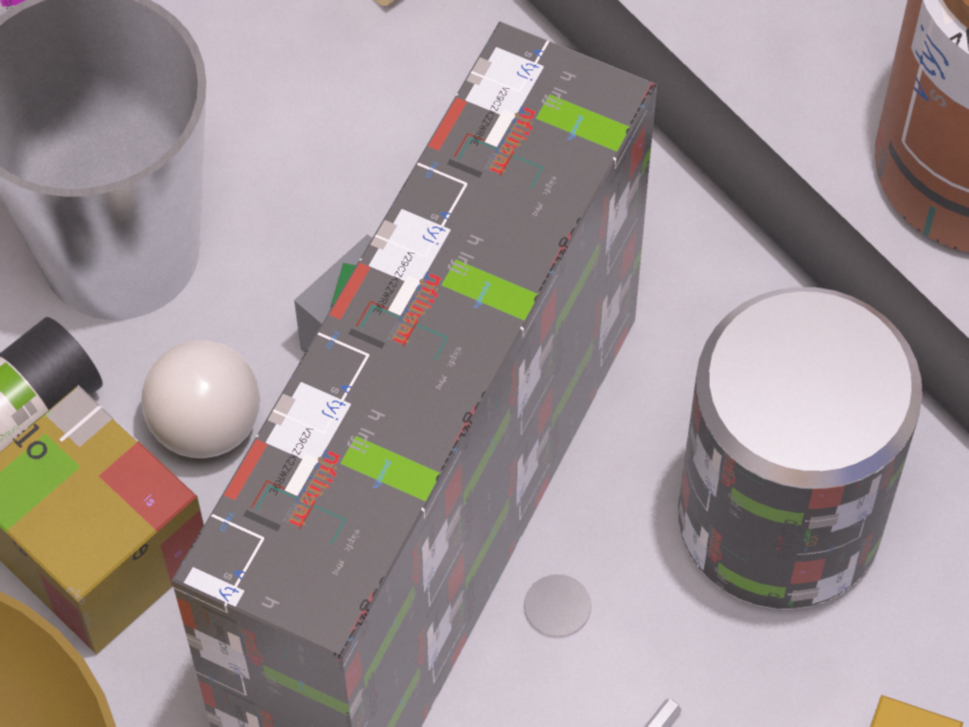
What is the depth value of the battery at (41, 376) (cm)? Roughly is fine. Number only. 98
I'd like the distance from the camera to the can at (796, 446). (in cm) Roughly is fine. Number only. 88
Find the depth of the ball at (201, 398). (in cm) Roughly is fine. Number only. 97
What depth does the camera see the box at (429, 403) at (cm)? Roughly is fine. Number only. 83
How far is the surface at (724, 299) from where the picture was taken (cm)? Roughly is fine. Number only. 103
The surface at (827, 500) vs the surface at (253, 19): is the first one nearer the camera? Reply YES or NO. YES.
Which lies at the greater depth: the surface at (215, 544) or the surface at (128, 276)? surface at (128, 276)
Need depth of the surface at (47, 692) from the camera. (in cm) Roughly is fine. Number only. 94
